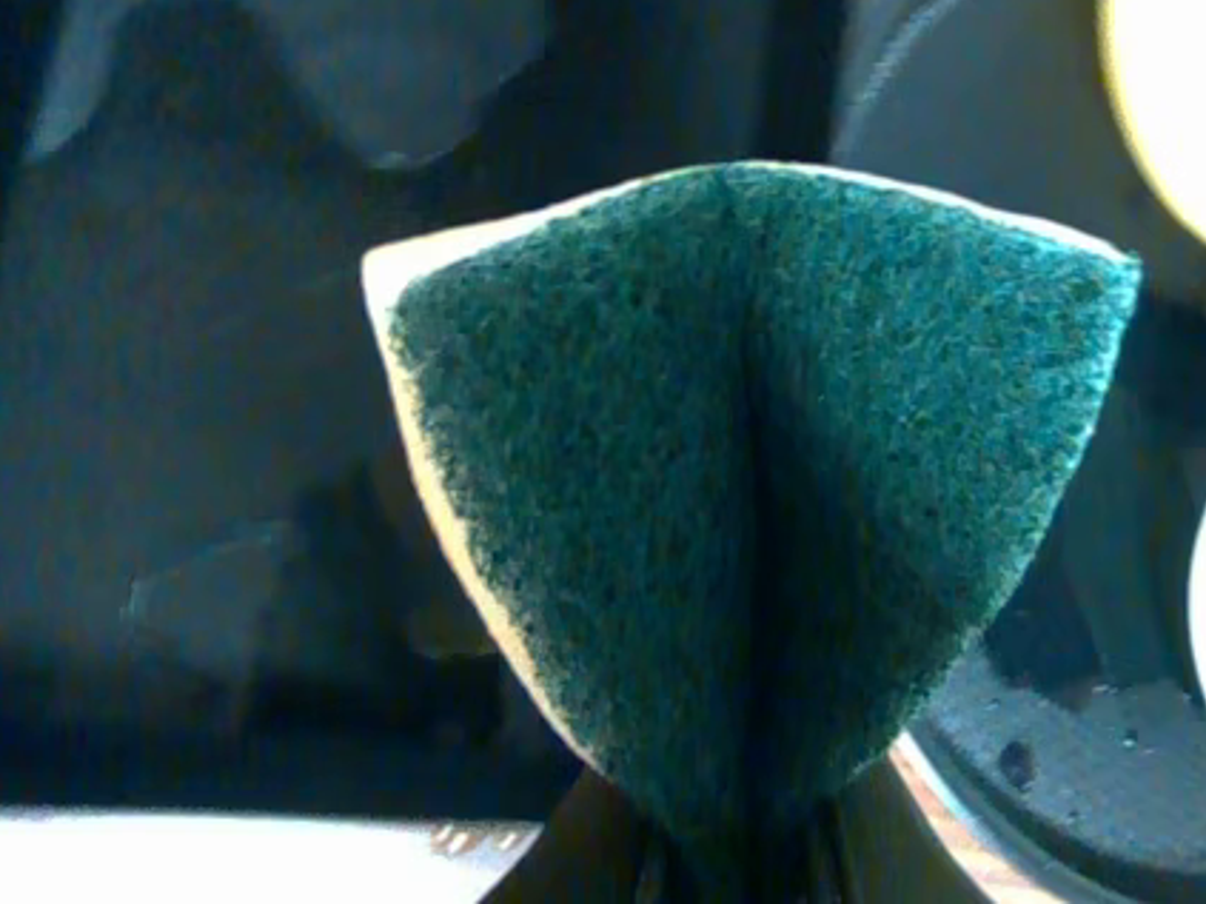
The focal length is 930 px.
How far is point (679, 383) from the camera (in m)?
0.075
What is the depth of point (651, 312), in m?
0.074
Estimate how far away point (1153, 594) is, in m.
0.302
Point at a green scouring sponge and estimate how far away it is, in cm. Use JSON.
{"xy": [748, 366], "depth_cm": 7.9}
